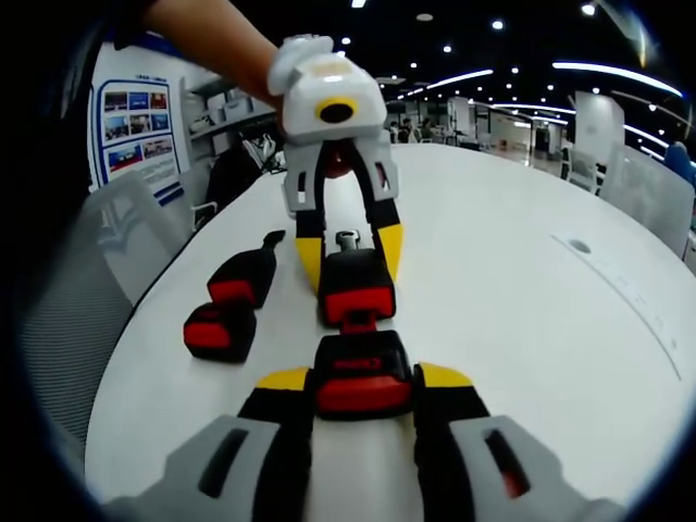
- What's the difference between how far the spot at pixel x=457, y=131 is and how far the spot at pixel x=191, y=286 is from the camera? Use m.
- Around 4.497 meters, I think.
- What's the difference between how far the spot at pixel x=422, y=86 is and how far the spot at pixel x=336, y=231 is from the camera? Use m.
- Around 4.485 meters, I think.
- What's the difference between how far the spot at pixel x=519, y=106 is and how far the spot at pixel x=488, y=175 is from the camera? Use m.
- Around 3.292 meters, I think.
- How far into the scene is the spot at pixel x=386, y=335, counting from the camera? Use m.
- Close to 0.122 meters.
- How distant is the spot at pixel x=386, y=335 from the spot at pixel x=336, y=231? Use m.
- Roughly 0.196 meters.
